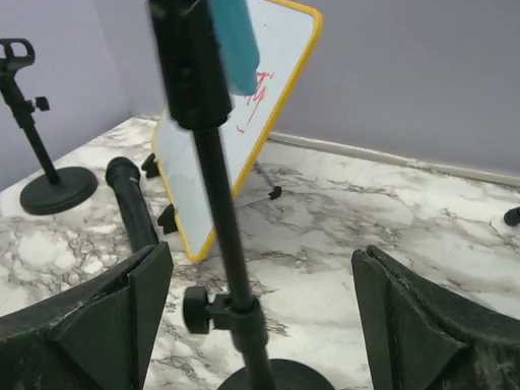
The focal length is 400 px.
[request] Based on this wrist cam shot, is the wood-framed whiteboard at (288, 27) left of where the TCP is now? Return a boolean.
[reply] False
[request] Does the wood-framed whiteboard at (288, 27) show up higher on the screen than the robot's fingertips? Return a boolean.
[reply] True
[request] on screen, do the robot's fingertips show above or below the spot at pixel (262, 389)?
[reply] Above
